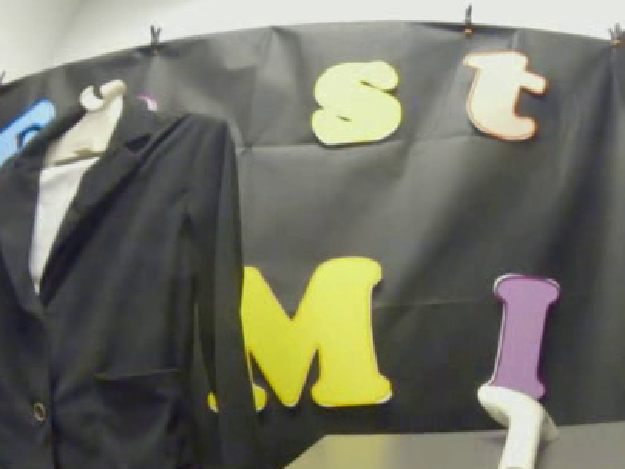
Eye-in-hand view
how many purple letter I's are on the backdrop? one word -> One
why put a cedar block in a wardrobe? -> To help keep moths away
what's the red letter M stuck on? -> The M is yellow, on a black sheet
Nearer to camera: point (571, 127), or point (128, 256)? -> point (128, 256)
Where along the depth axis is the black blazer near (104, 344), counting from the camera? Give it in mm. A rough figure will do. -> 553
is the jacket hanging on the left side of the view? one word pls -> Yes
